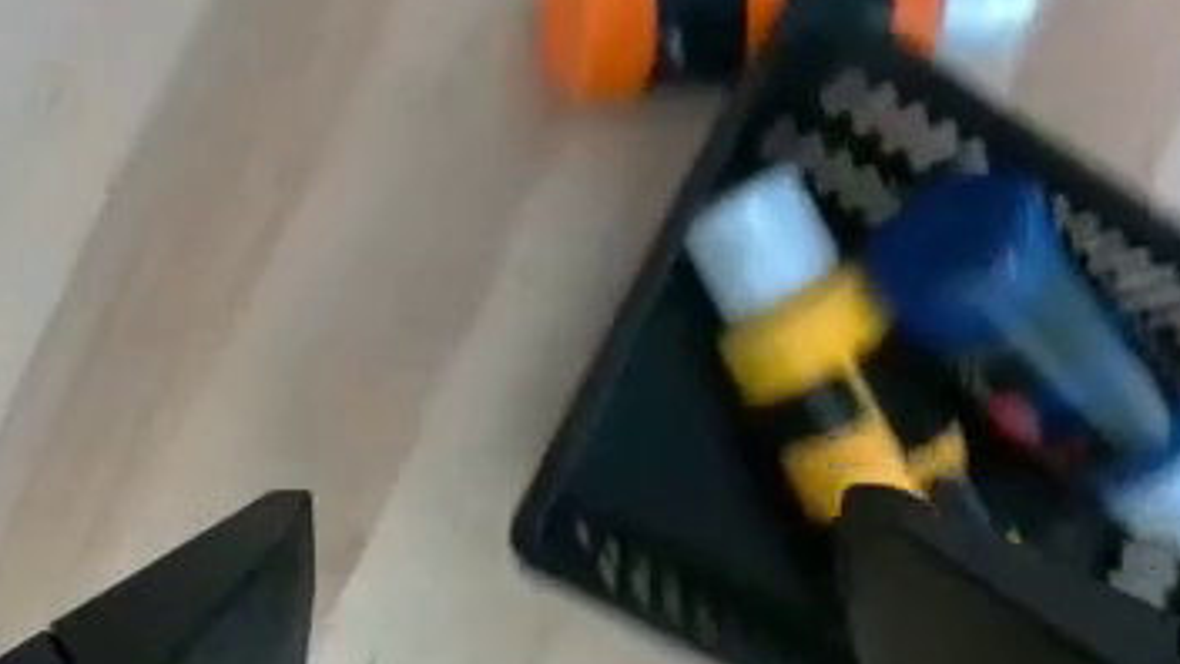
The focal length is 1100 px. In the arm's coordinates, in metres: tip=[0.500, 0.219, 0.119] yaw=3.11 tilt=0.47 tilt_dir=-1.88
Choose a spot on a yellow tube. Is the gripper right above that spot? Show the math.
Yellow tube: at (822, 377)
Where the gripper would land: (472, 507)
Error right in the image ~ 0.064 m
Error up in the image ~ 0.026 m
Image right, in the arm's axes = (cos(yaw), sin(yaw)) = (cos(3.11), sin(3.11)) = (-1.000, 0.032)
Image up, in the arm's axes = (-sin(yaw), cos(yaw)) = (-0.032, -1.000)
Move = error right * image right + error up * image up = 0.064 * (-1.000, 0.032) + 0.026 * (-0.032, -1.000) = (-0.065, -0.024) m
Goal = tip + move = (0.500, 0.219) + (-0.065, -0.024) = (0.435, 0.195) m
Distance to move = sqrt((-0.065)**2 + (-0.024)**2) = 0.069 m
Lined up (within 0.02 m)? 0.069 >= 0.02, so no
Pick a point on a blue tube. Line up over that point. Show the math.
Blue tube: at (1047, 343)
Where the gripper would land: (472, 507)
Error right in the image ~ 0.104 m
Error up in the image ~ 0.032 m
Image right, in the arm's axes = (cos(yaw), sin(yaw)) = (cos(3.11), sin(3.11)) = (-1.000, 0.032)
Image up, in the arm's axes = (-sin(yaw), cos(yaw)) = (-0.032, -1.000)
Move = error right * image right + error up * image up = 0.104 * (-1.000, 0.032) + 0.032 * (-0.032, -1.000) = (-0.105, -0.029) m
Goal = tip + move = (0.500, 0.219) + (-0.105, -0.029) = (0.395, 0.190) m
Distance to move = sqrt((-0.105)**2 + (-0.029)**2) = 0.109 m
Already lined up (within 0.02 m)? 0.109 >= 0.02, so no
